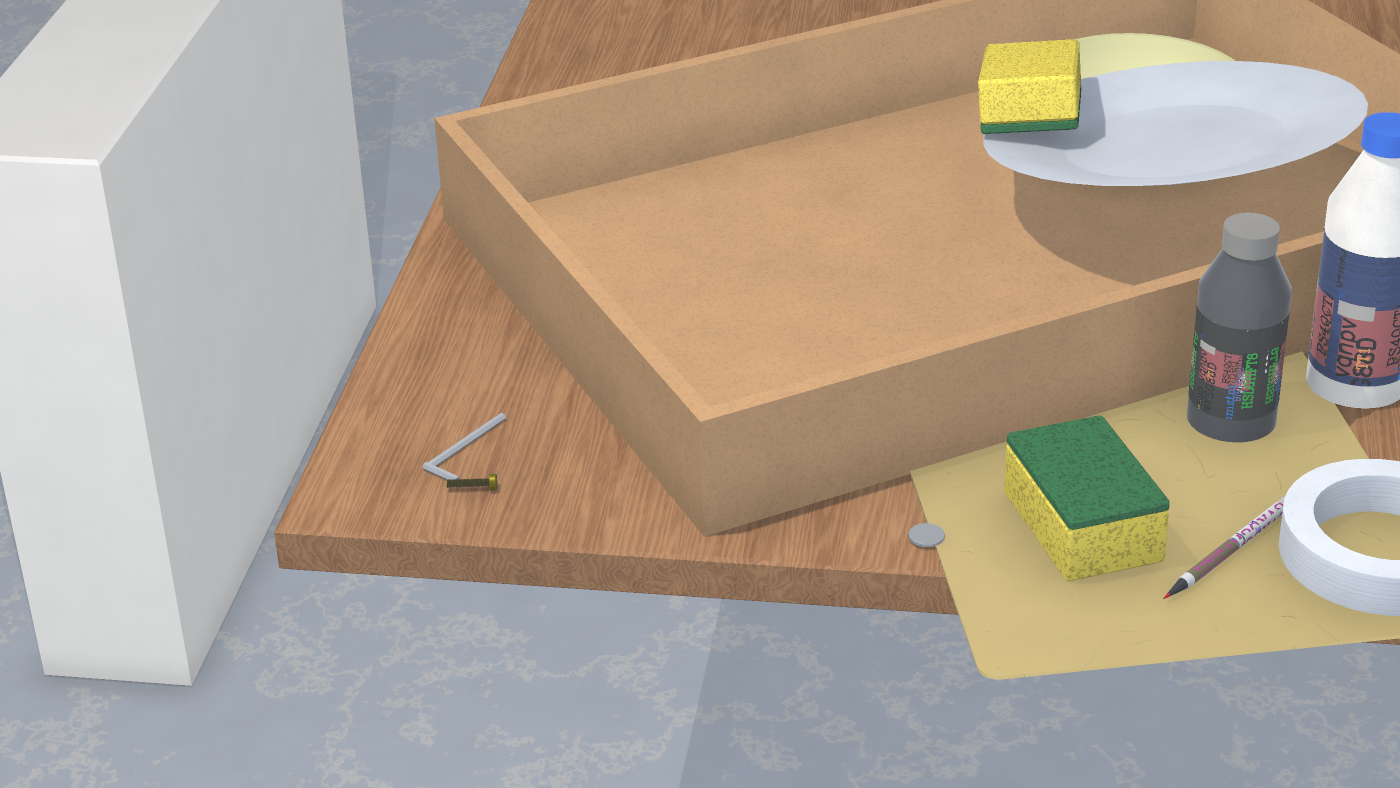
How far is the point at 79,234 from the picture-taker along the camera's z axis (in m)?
2.424

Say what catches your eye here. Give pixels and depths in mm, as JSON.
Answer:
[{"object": "sponge", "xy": [1030, 87], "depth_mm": 1590}]

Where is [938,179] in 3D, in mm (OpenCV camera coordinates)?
(160, -144, 1691)

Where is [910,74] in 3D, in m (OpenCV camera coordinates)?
(0.148, -0.224, 1.766)

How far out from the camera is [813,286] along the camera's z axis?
1.577 meters

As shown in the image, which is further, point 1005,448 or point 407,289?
point 407,289

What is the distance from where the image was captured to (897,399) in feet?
4.517

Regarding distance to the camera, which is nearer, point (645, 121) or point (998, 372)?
point (998, 372)

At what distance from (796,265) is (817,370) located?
0.125 meters

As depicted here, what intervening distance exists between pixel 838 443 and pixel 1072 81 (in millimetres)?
346

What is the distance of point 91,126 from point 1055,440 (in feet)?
4.474

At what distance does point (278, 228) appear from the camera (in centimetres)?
293.8

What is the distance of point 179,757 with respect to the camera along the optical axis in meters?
2.634

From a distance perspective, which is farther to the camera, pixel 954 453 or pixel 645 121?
pixel 645 121

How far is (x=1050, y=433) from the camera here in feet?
4.475

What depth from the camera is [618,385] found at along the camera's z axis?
143.0 cm

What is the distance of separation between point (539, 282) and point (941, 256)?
26.7cm

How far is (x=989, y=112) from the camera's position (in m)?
1.601
